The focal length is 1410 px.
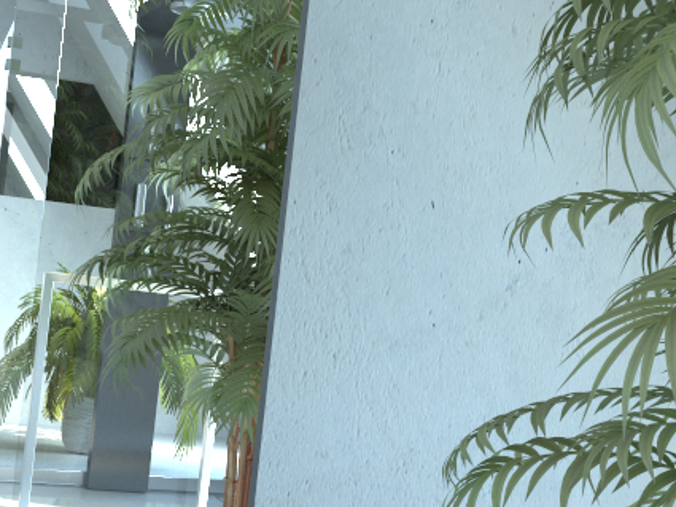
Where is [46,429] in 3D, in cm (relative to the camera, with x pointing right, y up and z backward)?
(-50, -30, -238)

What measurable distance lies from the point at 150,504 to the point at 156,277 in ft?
1.31

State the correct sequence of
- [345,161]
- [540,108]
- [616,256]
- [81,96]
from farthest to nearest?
[616,256] > [345,161] > [81,96] > [540,108]

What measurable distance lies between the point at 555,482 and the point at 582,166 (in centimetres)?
62

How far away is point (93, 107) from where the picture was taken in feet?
7.90

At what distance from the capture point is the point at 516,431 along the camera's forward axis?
2726 millimetres

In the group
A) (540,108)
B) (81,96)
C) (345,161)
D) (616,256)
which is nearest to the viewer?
(540,108)

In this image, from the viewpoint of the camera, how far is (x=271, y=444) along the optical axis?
8.30ft

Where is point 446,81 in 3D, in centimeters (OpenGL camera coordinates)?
(20, 32, -266)

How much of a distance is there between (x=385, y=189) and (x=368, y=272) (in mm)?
156

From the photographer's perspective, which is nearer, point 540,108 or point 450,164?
point 540,108

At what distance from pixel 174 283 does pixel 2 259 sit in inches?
12.0

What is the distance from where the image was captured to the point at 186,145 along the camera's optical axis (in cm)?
247

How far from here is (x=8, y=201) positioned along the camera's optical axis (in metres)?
2.35

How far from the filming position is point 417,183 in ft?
8.65

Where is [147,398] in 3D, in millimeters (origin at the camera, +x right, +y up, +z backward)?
(-335, -254, -2454)

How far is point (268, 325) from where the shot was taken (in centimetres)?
254

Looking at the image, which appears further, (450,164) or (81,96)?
(450,164)

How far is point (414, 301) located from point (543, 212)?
1.02 m

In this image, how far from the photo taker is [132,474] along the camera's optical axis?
2446 mm

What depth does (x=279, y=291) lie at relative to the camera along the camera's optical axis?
2530mm

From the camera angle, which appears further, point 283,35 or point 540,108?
point 283,35

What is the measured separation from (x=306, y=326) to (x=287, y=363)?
75 millimetres
